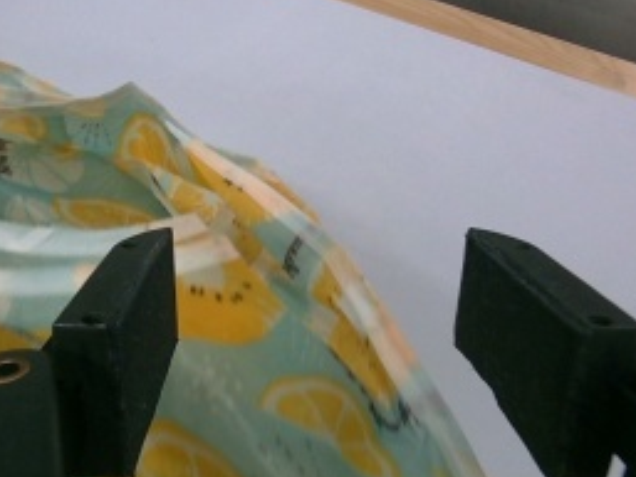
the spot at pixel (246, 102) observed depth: 13 in
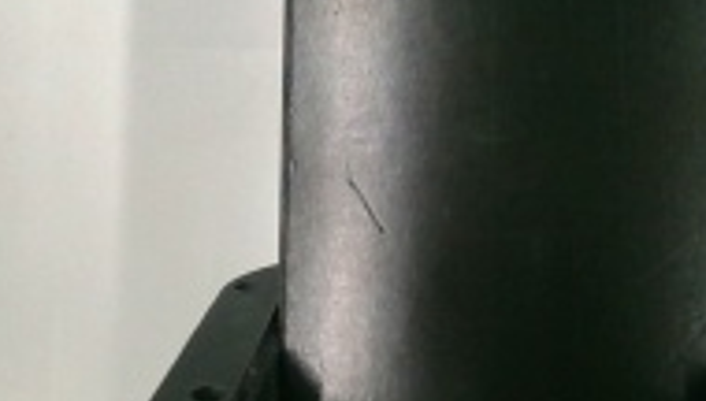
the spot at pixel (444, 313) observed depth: 3 in
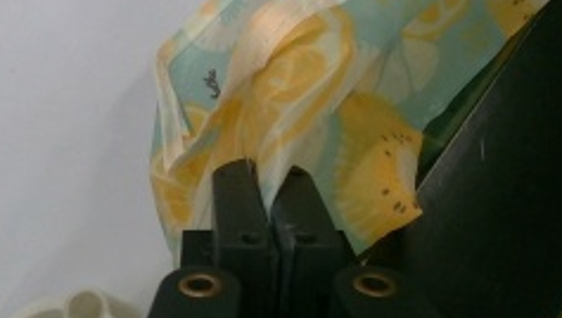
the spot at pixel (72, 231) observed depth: 9 in
